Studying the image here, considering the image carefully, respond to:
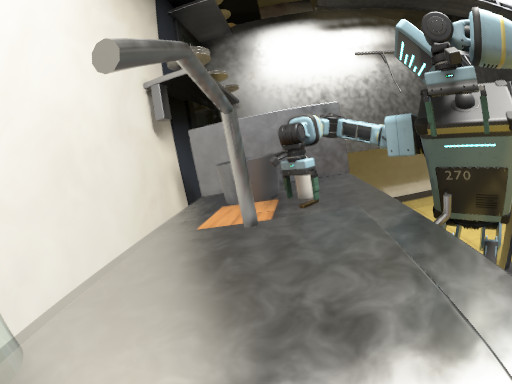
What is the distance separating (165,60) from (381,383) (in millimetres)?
358

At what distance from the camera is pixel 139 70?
3.978 feet

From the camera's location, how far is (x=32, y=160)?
529 mm

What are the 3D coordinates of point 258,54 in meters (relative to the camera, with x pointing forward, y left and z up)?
(2.296, -0.027, 1.463)

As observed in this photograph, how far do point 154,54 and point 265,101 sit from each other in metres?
2.366

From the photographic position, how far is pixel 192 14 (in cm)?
170.9

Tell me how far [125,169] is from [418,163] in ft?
11.925

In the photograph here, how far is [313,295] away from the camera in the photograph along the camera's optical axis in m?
0.262

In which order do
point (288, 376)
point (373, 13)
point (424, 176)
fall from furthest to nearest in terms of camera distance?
1. point (424, 176)
2. point (373, 13)
3. point (288, 376)

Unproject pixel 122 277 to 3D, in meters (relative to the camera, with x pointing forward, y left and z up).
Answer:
(0.386, 0.250, -0.160)

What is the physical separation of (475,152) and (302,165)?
56.0 centimetres

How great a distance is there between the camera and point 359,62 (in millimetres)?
2179

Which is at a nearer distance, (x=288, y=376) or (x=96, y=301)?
(x=288, y=376)

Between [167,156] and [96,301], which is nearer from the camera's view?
[96,301]

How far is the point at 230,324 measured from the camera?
23.7 cm

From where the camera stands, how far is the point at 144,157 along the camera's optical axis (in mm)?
1220

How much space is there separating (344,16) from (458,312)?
292.7 centimetres

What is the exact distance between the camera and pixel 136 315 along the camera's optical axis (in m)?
0.268

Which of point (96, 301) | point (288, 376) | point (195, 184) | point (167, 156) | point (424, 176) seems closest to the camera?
point (288, 376)

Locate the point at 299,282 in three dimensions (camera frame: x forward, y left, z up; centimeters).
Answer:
(29.6, -5.6, -11.7)

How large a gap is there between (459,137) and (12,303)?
4.405 ft

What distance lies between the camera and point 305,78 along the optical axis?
229.7 cm

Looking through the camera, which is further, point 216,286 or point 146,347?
point 216,286
